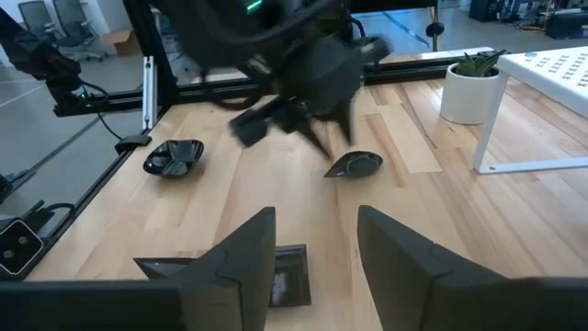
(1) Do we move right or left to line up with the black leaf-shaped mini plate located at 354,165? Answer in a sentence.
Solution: To line up with the black leaf-shaped mini plate located at 354,165, the gripper must shift right.
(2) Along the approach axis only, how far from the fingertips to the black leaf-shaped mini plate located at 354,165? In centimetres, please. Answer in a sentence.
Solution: Ignoring sideways offset, the black leaf-shaped mini plate located at 354,165 is ahead of the fingertips along the approach axis by 26 centimetres.
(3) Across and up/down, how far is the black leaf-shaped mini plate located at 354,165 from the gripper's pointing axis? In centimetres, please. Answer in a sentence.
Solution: In the tool frame, pointing the fingers straight at the black leaf-shaped mini plate located at 354,165 calls for a shift of 7 centimetres right and 8 centimetres down.
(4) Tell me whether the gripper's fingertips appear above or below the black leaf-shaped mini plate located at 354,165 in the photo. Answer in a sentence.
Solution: In the photo, the gripper's fingertips are below the black leaf-shaped mini plate located at 354,165.
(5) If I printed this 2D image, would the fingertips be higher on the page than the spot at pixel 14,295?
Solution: Yes.
